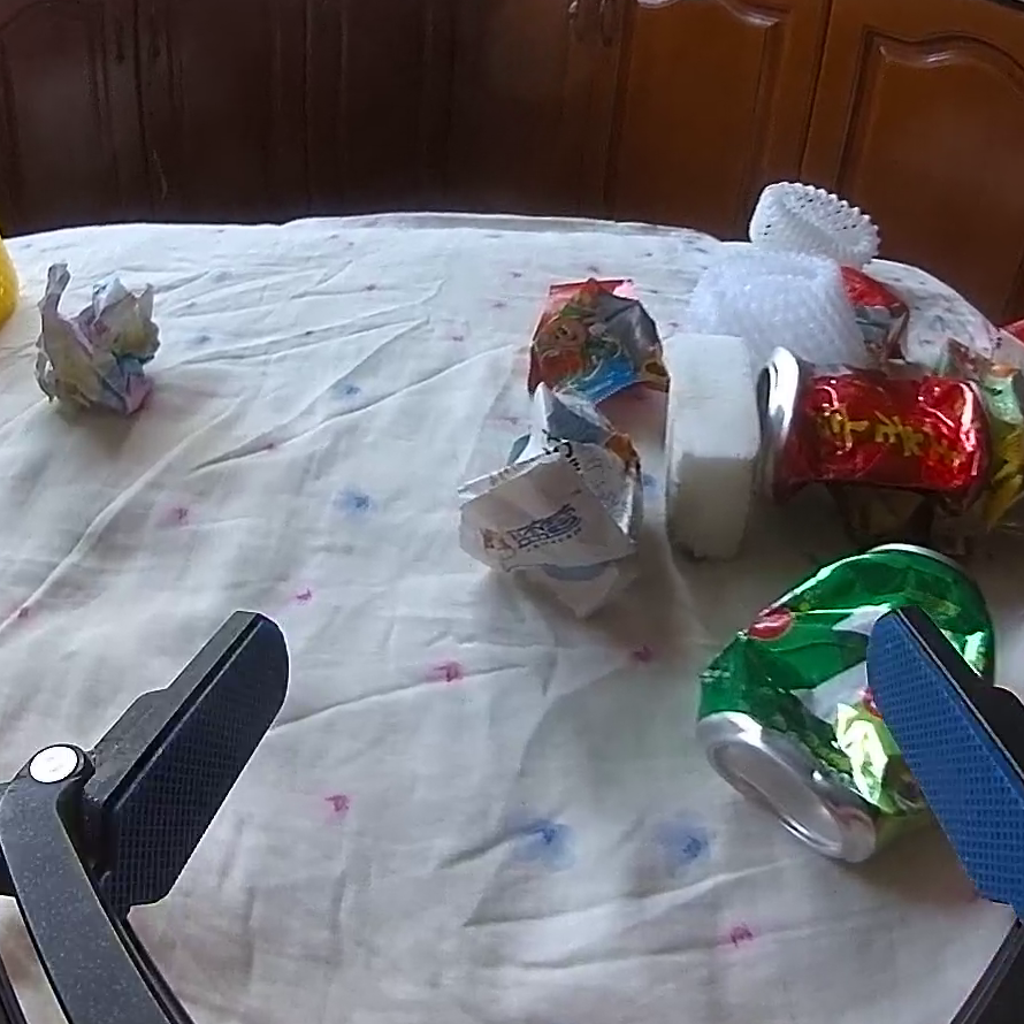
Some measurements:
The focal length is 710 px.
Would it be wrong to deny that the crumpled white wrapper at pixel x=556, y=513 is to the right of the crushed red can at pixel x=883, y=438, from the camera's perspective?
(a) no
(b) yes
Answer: (a) no
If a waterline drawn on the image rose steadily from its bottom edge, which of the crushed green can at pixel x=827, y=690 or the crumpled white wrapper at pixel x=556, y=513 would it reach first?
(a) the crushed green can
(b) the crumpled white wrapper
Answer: (a) the crushed green can
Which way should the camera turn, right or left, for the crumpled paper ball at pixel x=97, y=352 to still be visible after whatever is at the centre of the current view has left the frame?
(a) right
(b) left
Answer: (b) left
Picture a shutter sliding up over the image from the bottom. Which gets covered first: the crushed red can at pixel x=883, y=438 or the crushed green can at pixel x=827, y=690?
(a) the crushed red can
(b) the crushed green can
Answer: (b) the crushed green can
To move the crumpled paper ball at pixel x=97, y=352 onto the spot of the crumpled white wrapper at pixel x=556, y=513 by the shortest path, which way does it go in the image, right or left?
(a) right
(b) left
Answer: (a) right
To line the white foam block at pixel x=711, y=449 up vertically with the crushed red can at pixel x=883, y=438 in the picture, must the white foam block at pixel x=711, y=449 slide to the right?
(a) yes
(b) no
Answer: (a) yes
